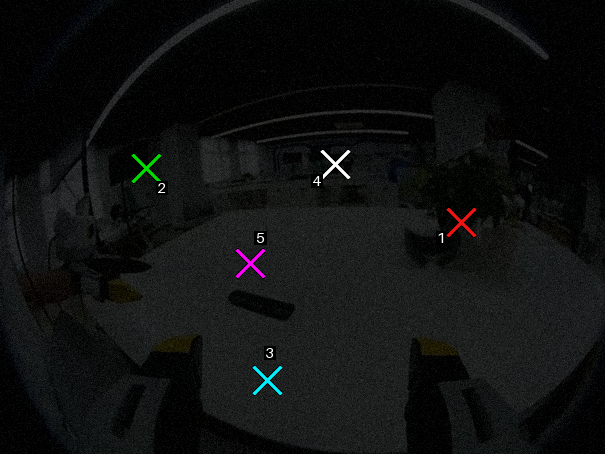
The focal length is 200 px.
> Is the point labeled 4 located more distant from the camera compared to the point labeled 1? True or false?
true
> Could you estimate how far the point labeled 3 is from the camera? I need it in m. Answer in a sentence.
The camera is separated from the point labeled 3 by 0.230 m.
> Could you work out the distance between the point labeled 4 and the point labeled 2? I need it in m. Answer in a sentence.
The 3D distance between the point labeled 4 and the point labeled 2 comes to 3.366 m.
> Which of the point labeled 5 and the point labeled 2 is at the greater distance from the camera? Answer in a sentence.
Seen from the camera, of the point labeled 5 and the point labeled 2 the further one is the point labeled 2.
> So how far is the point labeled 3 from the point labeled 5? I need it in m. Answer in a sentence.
The 3D distance between the point labeled 3 and the point labeled 5 comes to 0.381 m.
